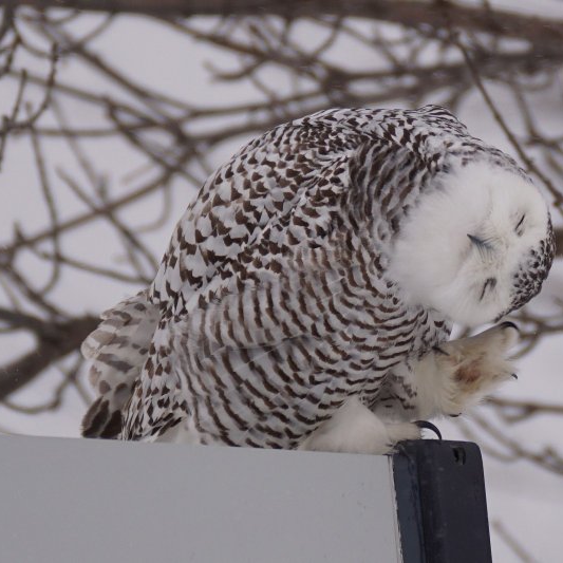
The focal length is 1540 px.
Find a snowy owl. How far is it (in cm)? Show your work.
Pixel: (326, 289)
Endpoints: (86, 416), (536, 188)
Size in pixels = sqrt((536 - 86)^2 + (416 - 188)^2) = 504 px
Real size: about 43.0 cm
Depth = focal length * real size / size in pixels = 1540 * 43.0 / 504 = 131.4 cm
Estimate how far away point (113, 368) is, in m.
1.414
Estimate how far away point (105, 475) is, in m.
1.050
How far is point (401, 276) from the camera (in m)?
1.277
